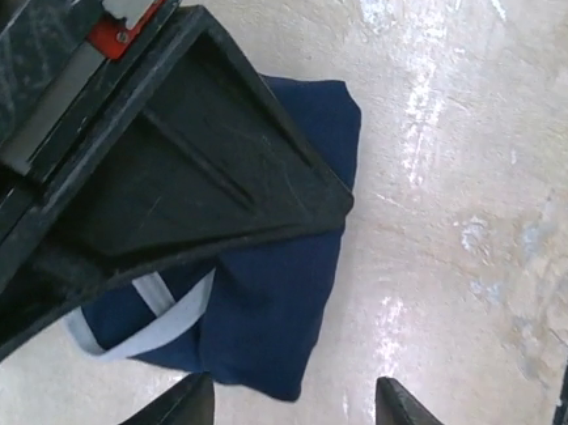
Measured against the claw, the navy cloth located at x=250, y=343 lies left.
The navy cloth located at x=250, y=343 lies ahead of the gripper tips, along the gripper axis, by 0.027 m.
